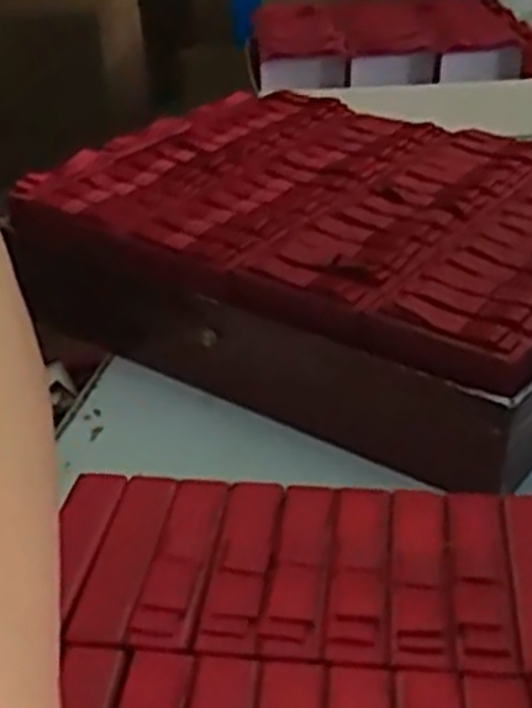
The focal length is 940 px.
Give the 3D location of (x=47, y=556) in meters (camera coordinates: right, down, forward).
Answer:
(-0.058, 0.054, 0.249)

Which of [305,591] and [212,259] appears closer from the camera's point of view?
[305,591]

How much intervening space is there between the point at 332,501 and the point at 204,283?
22.3 cm

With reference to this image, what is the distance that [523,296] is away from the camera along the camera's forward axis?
1.671 ft

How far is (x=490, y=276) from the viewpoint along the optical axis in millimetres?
533

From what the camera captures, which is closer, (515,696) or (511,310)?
(515,696)

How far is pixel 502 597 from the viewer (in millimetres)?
331

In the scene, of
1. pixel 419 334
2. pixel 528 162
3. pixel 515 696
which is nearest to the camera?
pixel 515 696

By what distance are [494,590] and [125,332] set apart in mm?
366

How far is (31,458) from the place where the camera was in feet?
0.869

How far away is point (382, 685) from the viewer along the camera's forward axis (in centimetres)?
30.8

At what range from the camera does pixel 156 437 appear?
648 mm

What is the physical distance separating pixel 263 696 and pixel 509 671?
0.081 m

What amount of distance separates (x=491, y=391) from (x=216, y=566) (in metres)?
0.196

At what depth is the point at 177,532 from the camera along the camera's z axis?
366 millimetres

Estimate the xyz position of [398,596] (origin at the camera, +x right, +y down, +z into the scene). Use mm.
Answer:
(47, 87, 335)

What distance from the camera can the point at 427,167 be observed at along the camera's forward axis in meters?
0.667

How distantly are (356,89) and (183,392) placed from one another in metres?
0.483

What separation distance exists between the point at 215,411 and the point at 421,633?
12.51 inches

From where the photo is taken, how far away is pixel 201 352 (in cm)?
59.4

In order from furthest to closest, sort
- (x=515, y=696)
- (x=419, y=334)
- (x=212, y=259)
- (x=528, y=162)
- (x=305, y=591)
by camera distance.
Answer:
(x=528, y=162), (x=212, y=259), (x=419, y=334), (x=305, y=591), (x=515, y=696)

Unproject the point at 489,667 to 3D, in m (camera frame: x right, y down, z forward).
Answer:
(0.074, 0.104, 0.310)

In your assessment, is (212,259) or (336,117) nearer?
(212,259)
